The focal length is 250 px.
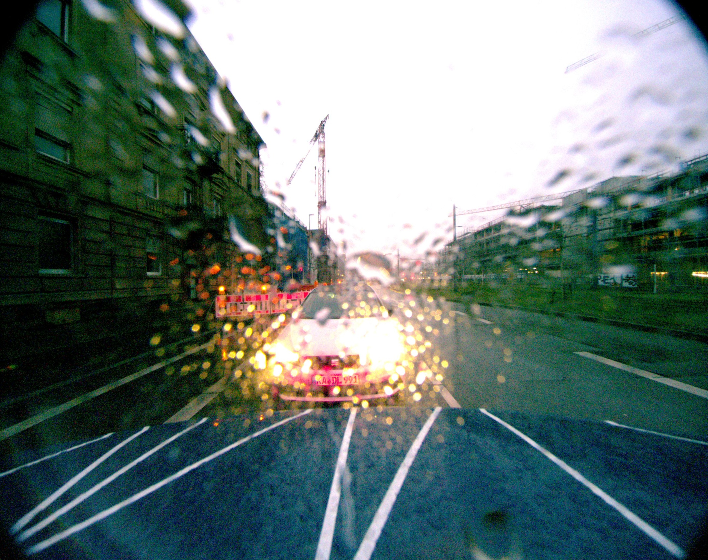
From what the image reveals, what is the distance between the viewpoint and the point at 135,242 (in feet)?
34.4

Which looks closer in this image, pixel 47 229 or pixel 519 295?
pixel 47 229

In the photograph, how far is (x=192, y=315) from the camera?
1145 centimetres

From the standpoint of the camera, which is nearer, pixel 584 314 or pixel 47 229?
pixel 47 229

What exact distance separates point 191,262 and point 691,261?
230 feet

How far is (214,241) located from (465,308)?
15088 mm

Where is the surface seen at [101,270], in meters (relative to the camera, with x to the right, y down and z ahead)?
(-9.44, -0.44, 9.24)

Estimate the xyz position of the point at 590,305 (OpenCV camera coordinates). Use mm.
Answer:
(13300, 1270, 14076)

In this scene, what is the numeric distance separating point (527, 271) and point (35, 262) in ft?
277

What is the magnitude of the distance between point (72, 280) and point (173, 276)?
4.40m

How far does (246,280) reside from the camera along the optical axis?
21.1 m

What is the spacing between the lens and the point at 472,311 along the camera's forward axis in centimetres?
1111

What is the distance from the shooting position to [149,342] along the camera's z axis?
7104 millimetres

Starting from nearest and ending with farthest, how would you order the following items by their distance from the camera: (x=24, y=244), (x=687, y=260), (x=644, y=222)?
(x=24, y=244) → (x=687, y=260) → (x=644, y=222)

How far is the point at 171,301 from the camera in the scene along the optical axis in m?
12.4

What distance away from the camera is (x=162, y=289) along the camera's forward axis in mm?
11922

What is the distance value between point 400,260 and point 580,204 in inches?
1554

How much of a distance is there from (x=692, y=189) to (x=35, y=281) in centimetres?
6958

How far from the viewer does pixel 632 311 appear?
1100cm

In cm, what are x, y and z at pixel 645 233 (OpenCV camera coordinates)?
(4509, -764, 3872)

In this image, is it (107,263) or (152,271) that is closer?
(107,263)

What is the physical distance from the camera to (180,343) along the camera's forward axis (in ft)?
23.1

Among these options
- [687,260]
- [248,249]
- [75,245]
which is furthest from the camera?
[687,260]
